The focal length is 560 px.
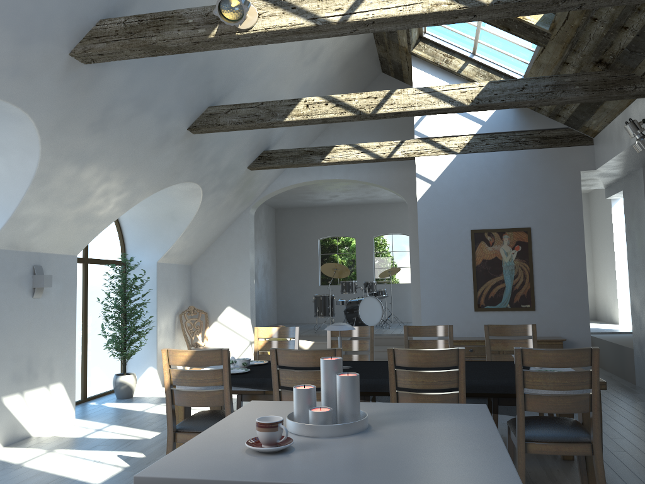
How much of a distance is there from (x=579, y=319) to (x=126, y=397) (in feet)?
19.1

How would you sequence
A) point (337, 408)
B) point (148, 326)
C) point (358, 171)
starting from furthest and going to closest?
1. point (358, 171)
2. point (148, 326)
3. point (337, 408)

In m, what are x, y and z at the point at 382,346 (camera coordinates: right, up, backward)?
(1.07, -1.86, -9.93)

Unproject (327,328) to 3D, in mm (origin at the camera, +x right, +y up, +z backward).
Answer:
(37, -678, -4374)

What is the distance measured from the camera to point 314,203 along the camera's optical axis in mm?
13709

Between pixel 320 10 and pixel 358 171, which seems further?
pixel 358 171

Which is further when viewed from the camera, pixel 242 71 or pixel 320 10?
pixel 242 71

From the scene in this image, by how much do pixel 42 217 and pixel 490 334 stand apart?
434 cm

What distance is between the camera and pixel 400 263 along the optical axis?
545 inches

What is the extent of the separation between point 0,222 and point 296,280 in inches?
377

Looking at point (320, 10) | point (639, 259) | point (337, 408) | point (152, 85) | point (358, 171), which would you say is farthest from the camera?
point (358, 171)

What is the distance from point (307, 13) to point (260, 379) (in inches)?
100.0

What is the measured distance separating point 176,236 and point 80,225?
2208mm

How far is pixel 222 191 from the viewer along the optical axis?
789cm

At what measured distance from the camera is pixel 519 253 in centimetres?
708

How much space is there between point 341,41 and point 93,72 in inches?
141

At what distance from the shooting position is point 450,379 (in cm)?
335

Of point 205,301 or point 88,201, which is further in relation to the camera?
point 205,301

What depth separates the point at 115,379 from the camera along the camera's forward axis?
728 centimetres

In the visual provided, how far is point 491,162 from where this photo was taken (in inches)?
285

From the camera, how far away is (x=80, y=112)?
457 centimetres

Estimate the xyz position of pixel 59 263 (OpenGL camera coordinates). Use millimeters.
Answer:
(-2820, -233, -5990)

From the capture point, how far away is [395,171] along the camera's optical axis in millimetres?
8748
